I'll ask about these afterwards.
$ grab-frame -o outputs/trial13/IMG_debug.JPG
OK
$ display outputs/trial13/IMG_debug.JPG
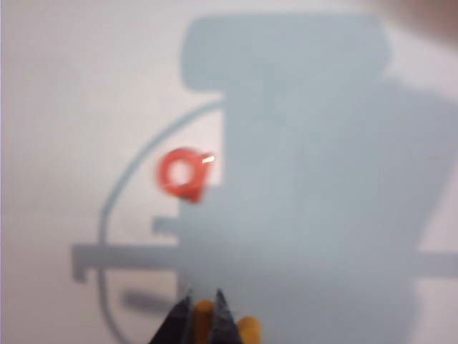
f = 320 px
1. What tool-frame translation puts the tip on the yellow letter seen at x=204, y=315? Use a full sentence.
Reaching the yellow letter seen at x=204, y=315 means the fingers travel 0.000 meters right, 0.006 meters down and 0.001 meters back.
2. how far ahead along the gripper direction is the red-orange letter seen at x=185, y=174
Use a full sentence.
The along-axis distance from the fingertips to the red-orange letter seen at x=185, y=174 works out to 0.058 meters.
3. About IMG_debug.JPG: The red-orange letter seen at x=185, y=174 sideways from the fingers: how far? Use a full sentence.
The left/right displacement of the red-orange letter seen at x=185, y=174 relative to the tool tip is 0.013 meters left.
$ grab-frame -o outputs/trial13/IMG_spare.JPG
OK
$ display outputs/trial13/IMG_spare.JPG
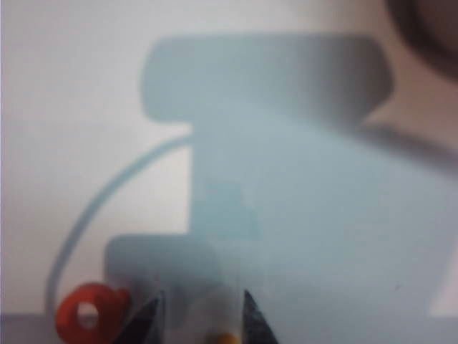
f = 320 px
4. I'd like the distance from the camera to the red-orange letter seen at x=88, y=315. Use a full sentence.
The estimated depth of the red-orange letter seen at x=88, y=315 from the camera is 0.115 meters.
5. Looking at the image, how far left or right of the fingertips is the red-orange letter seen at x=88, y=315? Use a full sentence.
The lateral shift required before the jaws line up with the red-orange letter seen at x=88, y=315 is 0.042 meters left.
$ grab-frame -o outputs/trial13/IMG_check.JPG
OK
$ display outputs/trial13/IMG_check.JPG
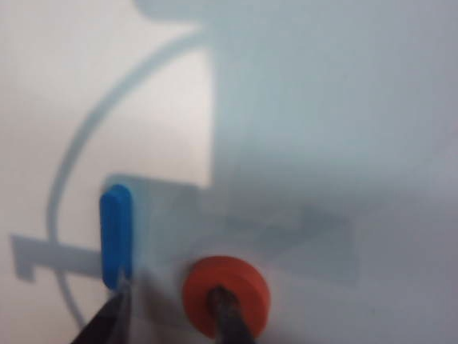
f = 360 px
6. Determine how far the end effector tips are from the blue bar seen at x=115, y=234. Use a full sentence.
The straight-line distance between the gripper tips and the blue bar seen at x=115, y=234 is 0.022 meters.
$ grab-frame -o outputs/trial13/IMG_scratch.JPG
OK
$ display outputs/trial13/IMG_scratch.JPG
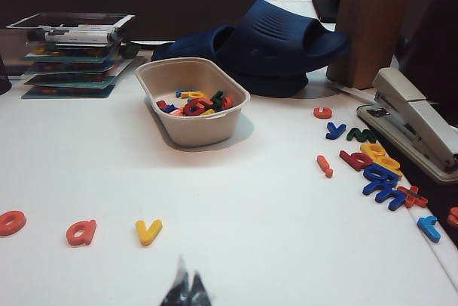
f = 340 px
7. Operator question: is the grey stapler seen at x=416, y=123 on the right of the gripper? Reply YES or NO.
YES
